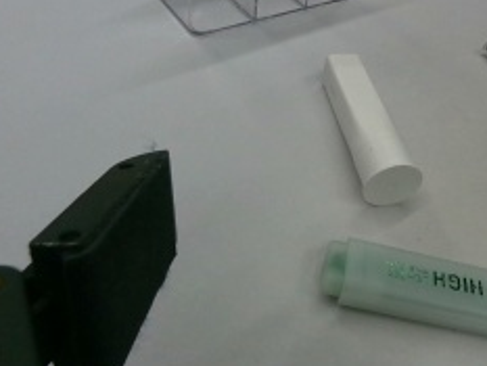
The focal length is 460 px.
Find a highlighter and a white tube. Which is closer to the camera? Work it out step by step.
Highlighter: at (402, 285), depth ≈ 16.2 cm
White tube: at (389, 176), depth ≈ 19.1 cm
Compare the depths: 16.2 < 19.1
Closer to the camera: highlighter
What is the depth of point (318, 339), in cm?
15.9
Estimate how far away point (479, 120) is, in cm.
25.7
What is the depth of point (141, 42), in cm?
26.8
